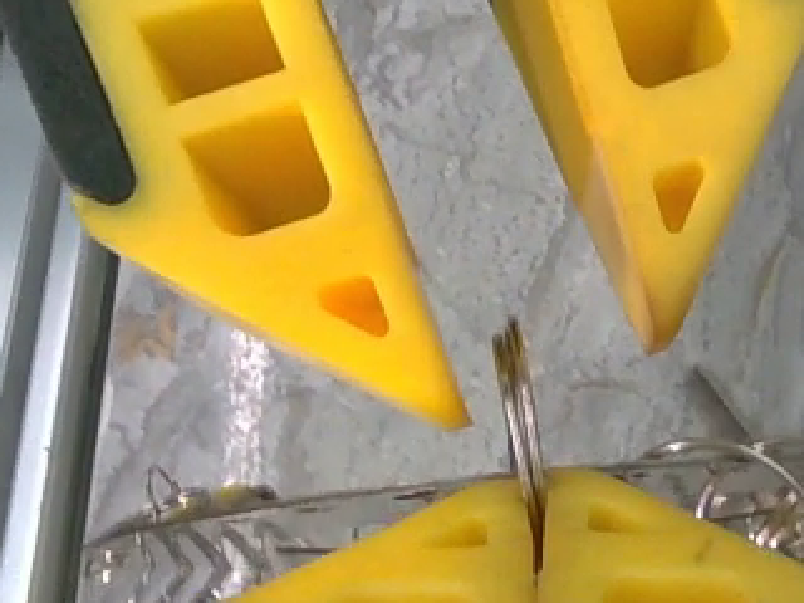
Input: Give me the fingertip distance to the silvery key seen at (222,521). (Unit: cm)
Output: The gap is 17.5 cm.
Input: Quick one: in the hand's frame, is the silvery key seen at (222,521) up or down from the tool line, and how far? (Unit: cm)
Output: Move 11.2 cm down.
